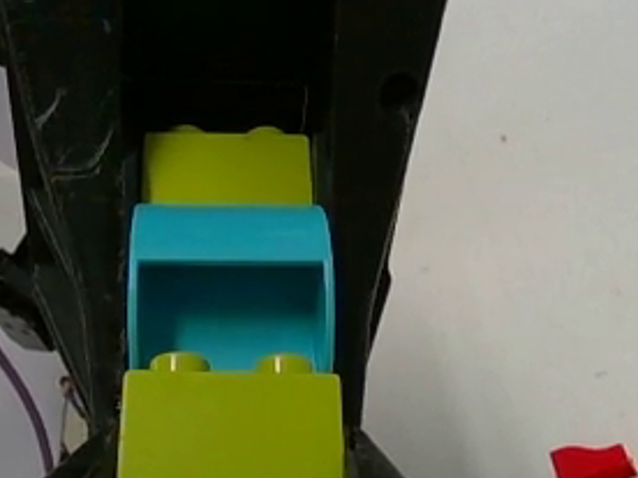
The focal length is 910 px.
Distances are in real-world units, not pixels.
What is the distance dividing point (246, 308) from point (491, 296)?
1.258 feet

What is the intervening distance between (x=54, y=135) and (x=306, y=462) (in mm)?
75

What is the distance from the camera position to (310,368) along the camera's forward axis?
0.468ft

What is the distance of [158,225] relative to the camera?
147mm

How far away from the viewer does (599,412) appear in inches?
16.95

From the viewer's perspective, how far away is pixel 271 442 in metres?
0.123

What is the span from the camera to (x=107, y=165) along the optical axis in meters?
0.160

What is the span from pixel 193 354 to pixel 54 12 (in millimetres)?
65

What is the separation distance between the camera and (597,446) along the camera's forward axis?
1.376 ft

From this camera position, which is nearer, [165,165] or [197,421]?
[197,421]

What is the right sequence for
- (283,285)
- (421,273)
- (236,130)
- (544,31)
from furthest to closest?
(544,31) > (421,273) > (236,130) > (283,285)

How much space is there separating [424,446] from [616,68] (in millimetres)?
271

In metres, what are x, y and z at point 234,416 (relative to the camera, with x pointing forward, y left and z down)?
(0.124, 0.012, 0.025)

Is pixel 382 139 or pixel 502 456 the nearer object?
pixel 382 139

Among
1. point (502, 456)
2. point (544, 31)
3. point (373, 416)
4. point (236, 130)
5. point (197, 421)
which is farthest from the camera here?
point (544, 31)

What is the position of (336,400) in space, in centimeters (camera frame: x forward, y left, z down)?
(12.8, -0.2, 2.3)

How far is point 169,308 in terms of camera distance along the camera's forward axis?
5.72 inches

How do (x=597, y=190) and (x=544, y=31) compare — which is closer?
(x=597, y=190)

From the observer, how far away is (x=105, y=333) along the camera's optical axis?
163 millimetres

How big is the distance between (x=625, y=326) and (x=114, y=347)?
34.8 cm

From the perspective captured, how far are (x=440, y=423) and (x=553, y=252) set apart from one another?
0.116 metres

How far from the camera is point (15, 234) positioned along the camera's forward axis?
0.537 meters

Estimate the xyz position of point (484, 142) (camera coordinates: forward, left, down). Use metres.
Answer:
(0.603, -0.106, -0.061)
